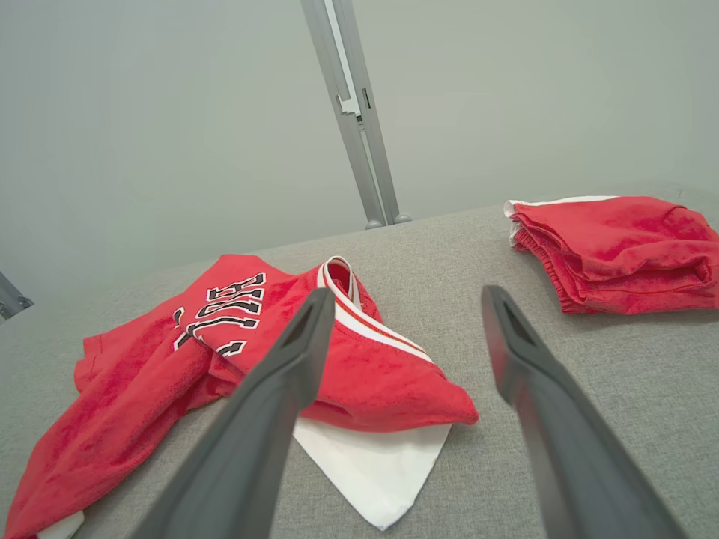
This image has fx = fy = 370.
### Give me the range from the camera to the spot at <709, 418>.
19.6 centimeters

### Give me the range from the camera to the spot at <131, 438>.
27.3 centimeters

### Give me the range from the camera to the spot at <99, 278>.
97.2 centimeters

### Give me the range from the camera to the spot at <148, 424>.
28.1 centimeters

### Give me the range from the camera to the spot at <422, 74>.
64.7 centimeters

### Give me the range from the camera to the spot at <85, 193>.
84.0 centimeters

